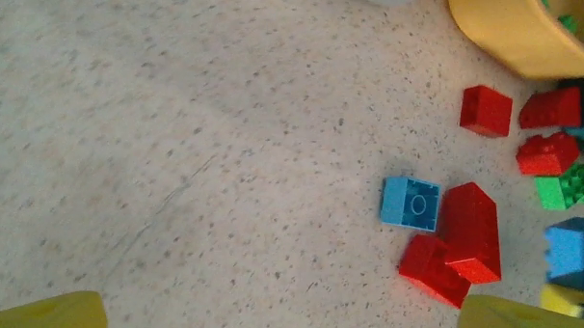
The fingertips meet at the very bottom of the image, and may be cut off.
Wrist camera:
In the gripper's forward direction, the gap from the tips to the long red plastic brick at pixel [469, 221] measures 14.6 centimetres.
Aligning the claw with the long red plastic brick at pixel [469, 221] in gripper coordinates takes 12.8 centimetres to the right and 7.0 centimetres down.
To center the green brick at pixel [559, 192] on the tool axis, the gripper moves 23.9 centimetres to the right and 8.5 centimetres down.
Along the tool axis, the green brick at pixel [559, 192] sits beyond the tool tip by 21.5 centimetres.
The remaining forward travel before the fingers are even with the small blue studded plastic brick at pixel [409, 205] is 14.2 centimetres.
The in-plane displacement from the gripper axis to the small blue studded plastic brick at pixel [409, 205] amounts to 8.3 centimetres to the right and 5.5 centimetres down.
